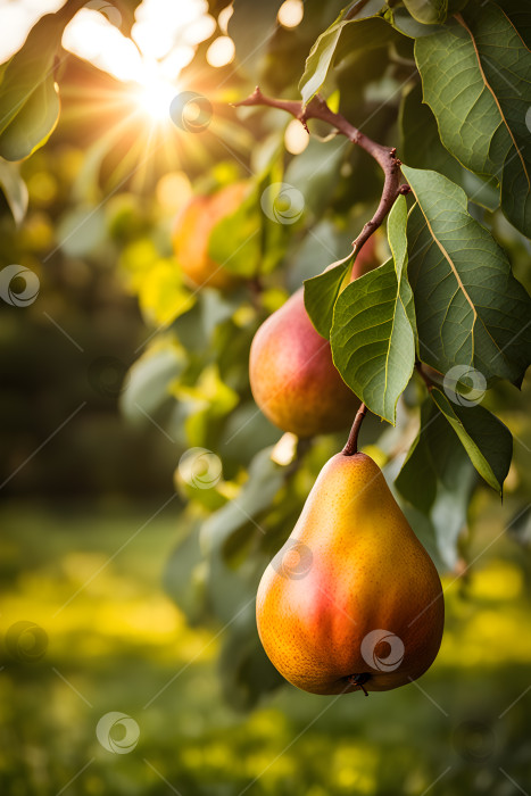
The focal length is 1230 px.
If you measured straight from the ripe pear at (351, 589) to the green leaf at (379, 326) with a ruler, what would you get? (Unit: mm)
106
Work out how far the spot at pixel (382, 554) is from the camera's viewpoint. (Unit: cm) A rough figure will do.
50
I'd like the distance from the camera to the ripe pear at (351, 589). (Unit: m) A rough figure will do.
0.49
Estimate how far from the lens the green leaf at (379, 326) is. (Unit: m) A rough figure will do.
0.49
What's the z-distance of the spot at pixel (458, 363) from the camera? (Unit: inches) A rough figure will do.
20
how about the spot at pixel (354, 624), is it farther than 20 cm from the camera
yes
